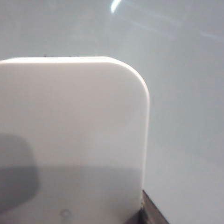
**Question:** Under 1cm from my fingertips to the whiteboard eraser at 60,135?
**Answer:** No.

